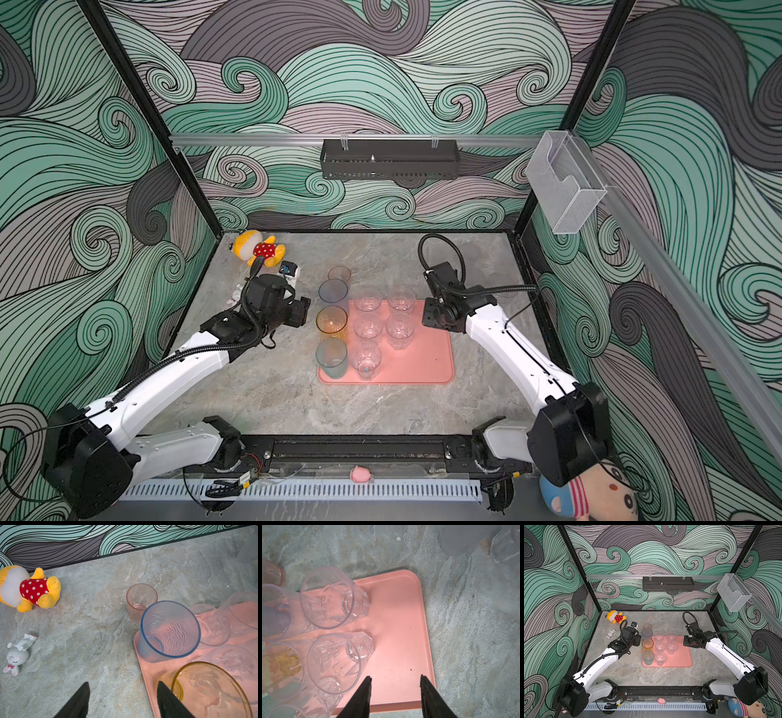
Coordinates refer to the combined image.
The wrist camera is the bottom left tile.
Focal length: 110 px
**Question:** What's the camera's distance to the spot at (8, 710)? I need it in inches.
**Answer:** I'd estimate 8.9 inches.

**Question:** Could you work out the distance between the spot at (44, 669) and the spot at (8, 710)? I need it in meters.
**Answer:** Somewhere around 0.100 meters.

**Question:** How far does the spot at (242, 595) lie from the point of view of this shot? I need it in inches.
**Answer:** 14.1 inches or so.

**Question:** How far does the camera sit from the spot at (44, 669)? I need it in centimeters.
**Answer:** It's 26.2 centimeters away.

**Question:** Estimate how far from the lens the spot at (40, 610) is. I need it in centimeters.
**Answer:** The spot at (40, 610) sits about 33.2 centimeters away.

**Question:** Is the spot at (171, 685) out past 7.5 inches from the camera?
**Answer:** nope

